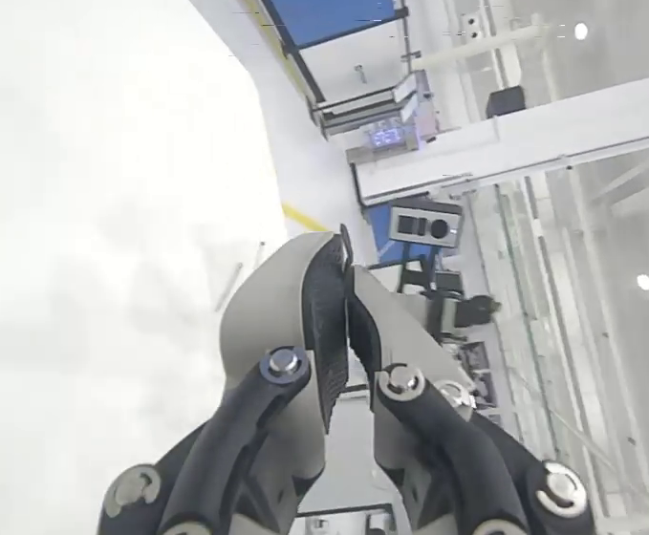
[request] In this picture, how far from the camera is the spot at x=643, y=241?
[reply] roughly 4.09 meters
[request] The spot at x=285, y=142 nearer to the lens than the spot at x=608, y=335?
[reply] yes
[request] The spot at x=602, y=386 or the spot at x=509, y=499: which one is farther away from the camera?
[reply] the spot at x=602, y=386
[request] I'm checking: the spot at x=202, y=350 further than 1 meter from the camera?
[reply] no
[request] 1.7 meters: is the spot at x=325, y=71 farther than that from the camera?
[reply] yes
